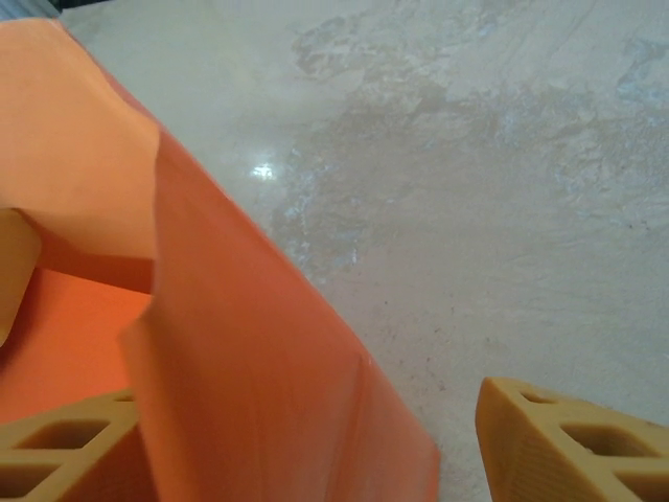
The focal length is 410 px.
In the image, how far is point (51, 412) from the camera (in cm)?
7.4

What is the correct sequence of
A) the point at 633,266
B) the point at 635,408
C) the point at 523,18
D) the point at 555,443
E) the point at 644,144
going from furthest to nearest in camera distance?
the point at 523,18 → the point at 644,144 → the point at 633,266 → the point at 635,408 → the point at 555,443

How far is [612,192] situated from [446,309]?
0.384 feet

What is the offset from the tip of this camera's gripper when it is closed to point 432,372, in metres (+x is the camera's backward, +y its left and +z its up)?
(-0.131, -0.054, -0.034)

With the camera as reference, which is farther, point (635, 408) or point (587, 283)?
point (587, 283)

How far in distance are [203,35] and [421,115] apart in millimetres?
299

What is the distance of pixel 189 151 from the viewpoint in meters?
0.376

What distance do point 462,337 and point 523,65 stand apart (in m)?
0.208

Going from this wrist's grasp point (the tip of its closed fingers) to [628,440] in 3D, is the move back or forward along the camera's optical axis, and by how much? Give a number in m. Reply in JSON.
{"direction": "back", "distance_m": 0.026}

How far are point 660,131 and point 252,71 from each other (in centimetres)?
33.2

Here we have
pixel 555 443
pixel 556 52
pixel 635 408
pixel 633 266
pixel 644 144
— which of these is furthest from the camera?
pixel 556 52

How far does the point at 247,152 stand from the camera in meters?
0.351

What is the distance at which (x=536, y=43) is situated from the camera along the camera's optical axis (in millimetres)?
303

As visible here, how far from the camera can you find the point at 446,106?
0.304 m

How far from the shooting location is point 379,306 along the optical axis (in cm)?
25.1

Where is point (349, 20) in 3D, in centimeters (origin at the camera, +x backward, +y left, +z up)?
(-38.8, -1.7, 21.6)

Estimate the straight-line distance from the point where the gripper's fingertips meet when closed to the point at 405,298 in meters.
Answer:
0.160

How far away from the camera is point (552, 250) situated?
0.233 m

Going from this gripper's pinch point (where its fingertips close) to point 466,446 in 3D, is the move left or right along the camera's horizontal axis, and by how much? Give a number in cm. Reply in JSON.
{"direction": "right", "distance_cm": 6.6}

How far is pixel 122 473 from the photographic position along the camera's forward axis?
0.067 m

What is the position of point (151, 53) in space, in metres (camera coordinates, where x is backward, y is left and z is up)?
(-0.482, 0.214, 0.229)

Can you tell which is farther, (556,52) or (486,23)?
(486,23)

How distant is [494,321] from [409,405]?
65mm

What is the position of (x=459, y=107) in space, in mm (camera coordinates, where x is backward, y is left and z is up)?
(-300, -93, 103)

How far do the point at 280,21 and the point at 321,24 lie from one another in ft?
0.174

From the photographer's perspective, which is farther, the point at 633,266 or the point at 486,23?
the point at 486,23

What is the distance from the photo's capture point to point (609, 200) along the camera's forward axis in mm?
235
